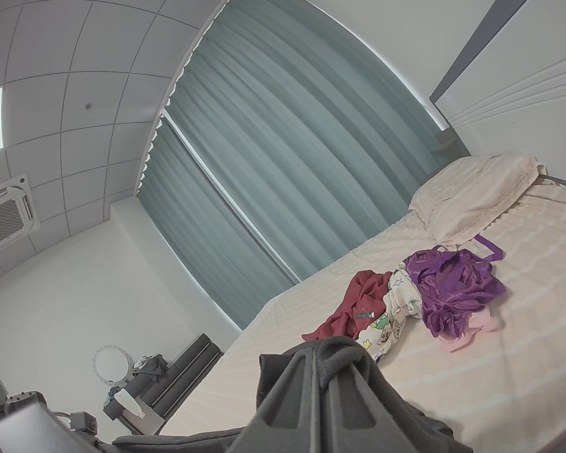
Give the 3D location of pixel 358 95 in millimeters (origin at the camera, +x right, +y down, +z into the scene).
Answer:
(511, -955, 1275)

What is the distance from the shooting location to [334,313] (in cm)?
74.0

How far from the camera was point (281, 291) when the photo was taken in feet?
7.335

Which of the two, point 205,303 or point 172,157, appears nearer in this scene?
point 172,157

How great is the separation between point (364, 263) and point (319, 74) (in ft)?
4.622

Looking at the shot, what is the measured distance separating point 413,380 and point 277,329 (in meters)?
0.920

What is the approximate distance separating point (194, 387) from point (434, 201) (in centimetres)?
301.7

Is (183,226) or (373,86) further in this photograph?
(183,226)

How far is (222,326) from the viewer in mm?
2812

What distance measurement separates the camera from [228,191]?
2093 mm

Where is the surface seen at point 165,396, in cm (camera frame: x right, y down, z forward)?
(-146.1, 191.2, 177.4)

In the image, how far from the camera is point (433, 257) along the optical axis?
410mm

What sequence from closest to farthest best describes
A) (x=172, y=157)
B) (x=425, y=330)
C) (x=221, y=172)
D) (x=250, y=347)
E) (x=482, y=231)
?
(x=425, y=330) < (x=482, y=231) < (x=250, y=347) < (x=221, y=172) < (x=172, y=157)

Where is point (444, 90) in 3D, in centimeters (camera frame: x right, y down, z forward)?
(65.5, -60.3, 61.3)

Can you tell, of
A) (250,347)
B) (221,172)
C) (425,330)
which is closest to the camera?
(425,330)

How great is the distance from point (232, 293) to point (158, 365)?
51.57 inches

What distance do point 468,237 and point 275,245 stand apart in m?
1.733

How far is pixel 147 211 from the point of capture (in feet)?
9.987

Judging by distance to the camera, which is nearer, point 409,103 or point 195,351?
point 409,103

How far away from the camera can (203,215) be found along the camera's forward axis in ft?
7.847

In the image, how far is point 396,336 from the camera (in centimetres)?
38.2

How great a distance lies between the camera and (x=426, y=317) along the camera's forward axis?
0.327m

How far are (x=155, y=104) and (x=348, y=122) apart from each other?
2194mm
